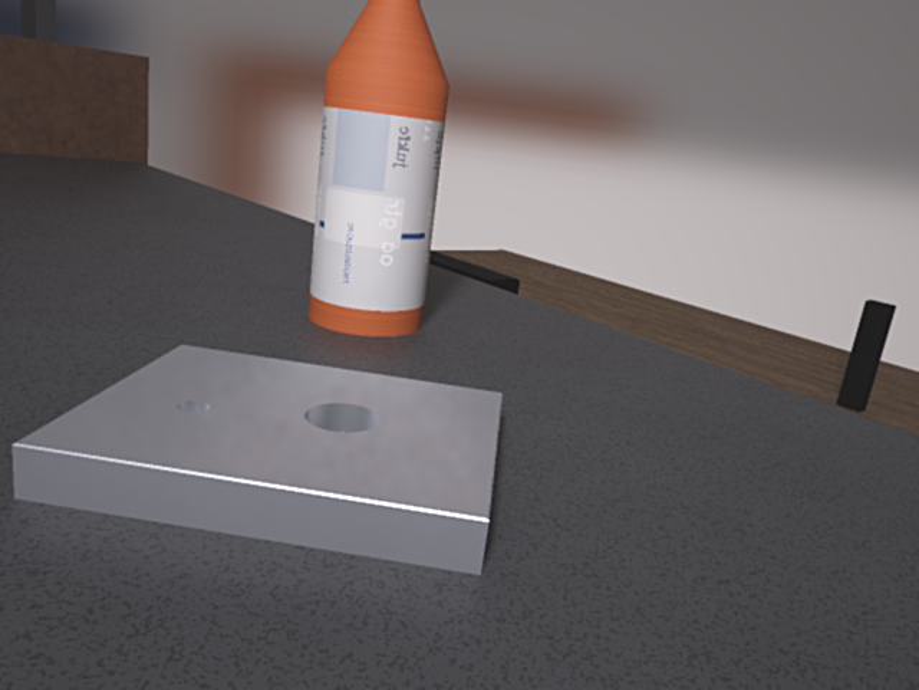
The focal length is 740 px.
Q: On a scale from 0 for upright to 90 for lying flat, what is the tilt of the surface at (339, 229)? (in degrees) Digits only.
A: 0
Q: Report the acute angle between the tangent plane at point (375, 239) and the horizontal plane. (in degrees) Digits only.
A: 90
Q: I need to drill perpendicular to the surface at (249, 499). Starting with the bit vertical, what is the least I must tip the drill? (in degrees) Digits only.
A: 90
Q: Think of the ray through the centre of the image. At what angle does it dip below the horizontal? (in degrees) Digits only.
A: 16
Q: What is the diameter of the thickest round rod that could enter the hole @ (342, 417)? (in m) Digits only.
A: 0.026
